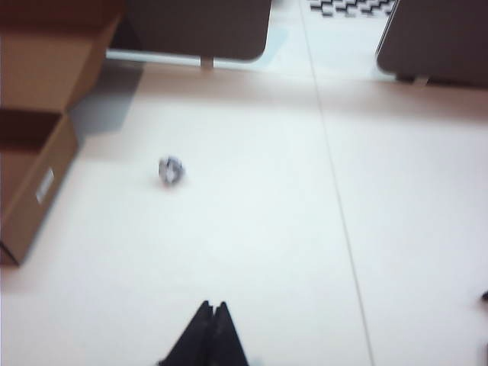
The distance from the box located at <35, 191> to the paper ball located at <170, 170> is 6 in.
The paper ball located at <170, 170> is at a depth of 17 in.
